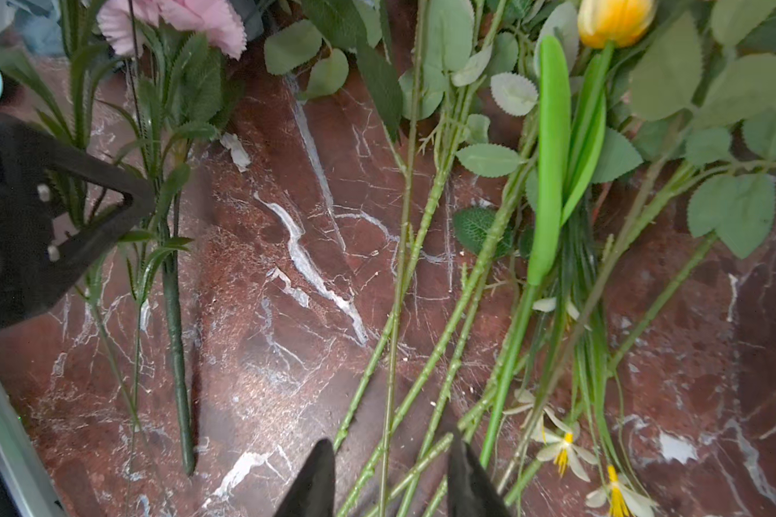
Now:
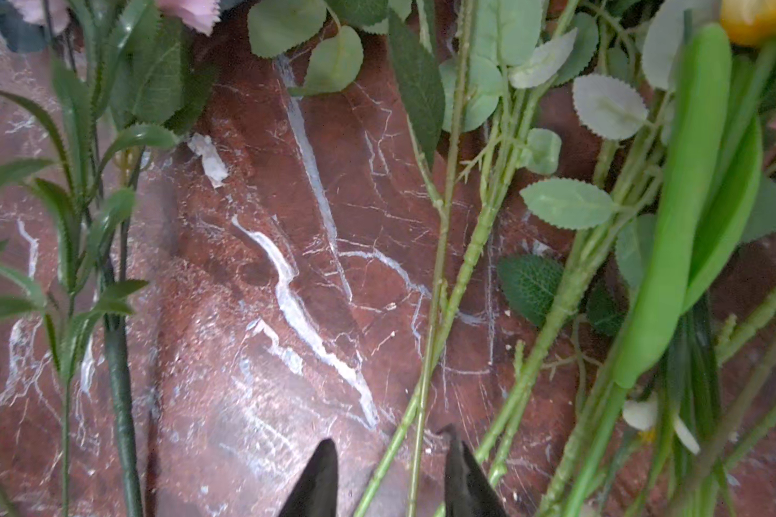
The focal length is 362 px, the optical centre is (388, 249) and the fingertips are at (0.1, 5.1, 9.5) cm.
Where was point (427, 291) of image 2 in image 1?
[401, 240]
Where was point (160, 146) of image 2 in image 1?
[204, 137]
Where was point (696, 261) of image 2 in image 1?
[567, 188]
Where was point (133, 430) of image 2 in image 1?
[182, 352]
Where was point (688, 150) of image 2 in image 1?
[548, 112]
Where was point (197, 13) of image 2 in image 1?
[231, 44]
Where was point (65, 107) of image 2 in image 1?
[145, 109]
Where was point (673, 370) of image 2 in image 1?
[566, 271]
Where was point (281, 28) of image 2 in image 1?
[289, 52]
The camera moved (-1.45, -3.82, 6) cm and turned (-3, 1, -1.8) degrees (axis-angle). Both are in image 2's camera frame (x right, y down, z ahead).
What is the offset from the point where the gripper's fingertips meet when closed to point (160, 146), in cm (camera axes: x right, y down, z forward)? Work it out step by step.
Same point in image 1: (204, 137)
Lens distortion: small
Without the rotation = (204, 137) rotated by (3, -1, 1.8) degrees = (197, 109)
Shift in x = 197 - 160 = 37 px
Pixels from centre = 197 - 388 = -191 px
Depth = (focal length · move right - pixels from centre · move ahead) / shift = (362 · (-1.45) - (-191) · 6) / 37 = (-524.9 - (-1146)) / 37 = 621.1 / 37 = 16.8 cm
Right of the camera ≈ -10.6 cm
Down from the camera ≈ -4.5 cm
From the fingertips = (right, down, depth) - fingertips = (-10.6, -4.5, 16.8) - (0.1, 5.1, 9.5) = (-10.7, -9.6, 7.3) cm
Would closing now pinch that exact spot? no
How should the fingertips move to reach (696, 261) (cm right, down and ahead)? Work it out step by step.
Same point in image 1: (567, 188)
Lens distortion: small
Without the rotation = (567, 188) rotated by (3, -1, 1.8) degrees = (563, 175)
Shift in x = 563 - 696 = -133 px
Pixels from centre = 563 - 388 = 175 px
Depth = (focal length · move right - pixels from centre · move ahead) / shift = (362 · (-1.45) - 175 · 6) / (-133) = (-524.9 - 1050) / (-133) = -1574.9 / (-133) = 11.8 cm
Right of the camera = (x - centre x) · depth / focal length = (696 - 388) · 11.8 / 362 = 10.0 cm
Down from the camera = (y - centre y) · depth / focal length = (261 - 249) · 11.8 / 362 = 0.4 cm
From the fingertips = (right, down, depth) - fingertips = (10.0, 0.4, 11.8) - (0.1, 5.1, 9.5) = (9.9, -4.7, 2.3) cm
Would closing now pinch that exact spot? no
